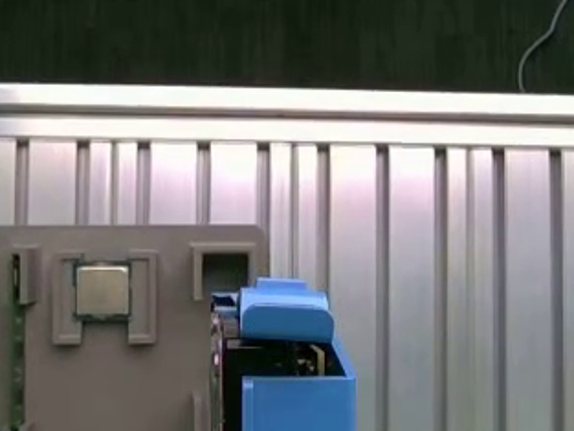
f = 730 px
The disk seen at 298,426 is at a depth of 0.12 metres.
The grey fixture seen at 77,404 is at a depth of 0.45 metres.
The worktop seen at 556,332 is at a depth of 0.50 metres.
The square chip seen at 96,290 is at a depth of 0.44 metres.
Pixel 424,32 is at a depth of 1.35 metres.
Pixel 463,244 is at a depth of 0.50 metres.
